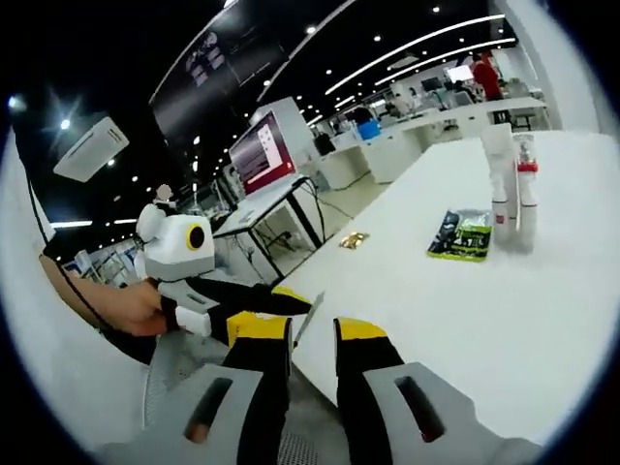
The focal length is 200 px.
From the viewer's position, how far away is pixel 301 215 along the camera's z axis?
0.872m

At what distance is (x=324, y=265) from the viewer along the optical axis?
485mm

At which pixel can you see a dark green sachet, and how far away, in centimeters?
(463, 235), 30.8 centimeters

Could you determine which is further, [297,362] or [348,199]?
[348,199]

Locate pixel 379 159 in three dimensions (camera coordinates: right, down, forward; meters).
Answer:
(1.023, -1.058, 2.868)

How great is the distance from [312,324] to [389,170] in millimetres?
2987

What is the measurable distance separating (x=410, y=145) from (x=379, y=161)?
1.839 ft

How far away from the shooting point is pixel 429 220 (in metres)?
0.416

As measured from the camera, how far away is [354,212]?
2.781m

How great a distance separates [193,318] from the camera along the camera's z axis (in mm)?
133

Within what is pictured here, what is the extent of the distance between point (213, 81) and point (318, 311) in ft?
2.438

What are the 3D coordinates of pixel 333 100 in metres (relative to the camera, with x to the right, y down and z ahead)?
(0.608, -3.568, 4.853)

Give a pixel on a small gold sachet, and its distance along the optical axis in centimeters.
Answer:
(353, 239), 52.4 centimeters

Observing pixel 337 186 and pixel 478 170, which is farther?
pixel 337 186

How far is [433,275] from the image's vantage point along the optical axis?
0.284m

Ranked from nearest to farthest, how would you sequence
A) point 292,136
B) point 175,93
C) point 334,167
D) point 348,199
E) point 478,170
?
point 478,170
point 175,93
point 348,199
point 334,167
point 292,136

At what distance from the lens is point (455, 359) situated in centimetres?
15.3

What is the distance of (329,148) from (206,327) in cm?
389.7

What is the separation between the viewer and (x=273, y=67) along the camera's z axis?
1.486 feet
